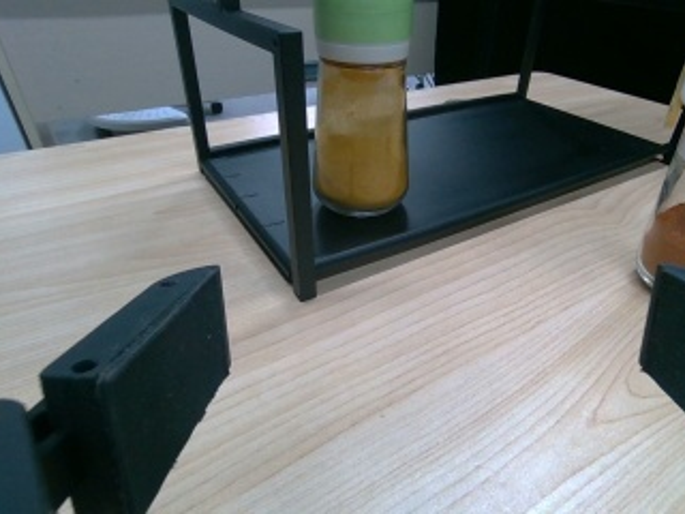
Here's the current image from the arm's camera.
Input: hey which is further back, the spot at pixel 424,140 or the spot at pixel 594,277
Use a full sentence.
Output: In terms of distance to the camera, between the spot at pixel 424,140 and the spot at pixel 594,277 the larger belongs to the spot at pixel 424,140.
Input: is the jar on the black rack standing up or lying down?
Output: standing upright
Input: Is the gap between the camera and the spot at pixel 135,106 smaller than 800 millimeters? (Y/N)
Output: N.
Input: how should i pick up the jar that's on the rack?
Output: grip it gently around its glass body and keep it upright as you lift it clear of the rack's frame.
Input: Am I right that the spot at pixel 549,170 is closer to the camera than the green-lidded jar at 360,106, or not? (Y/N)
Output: N.
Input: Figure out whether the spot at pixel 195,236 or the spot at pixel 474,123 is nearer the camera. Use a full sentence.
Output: From the camera's viewpoint, the closer of the spot at pixel 474,123 and the spot at pixel 195,236 is the spot at pixel 195,236.
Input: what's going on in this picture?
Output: a gripper's two black fingers are over a light wood table with a black metal rack holding a green-topped jar of yellowish powder, and part of another jar shows at the right edge.
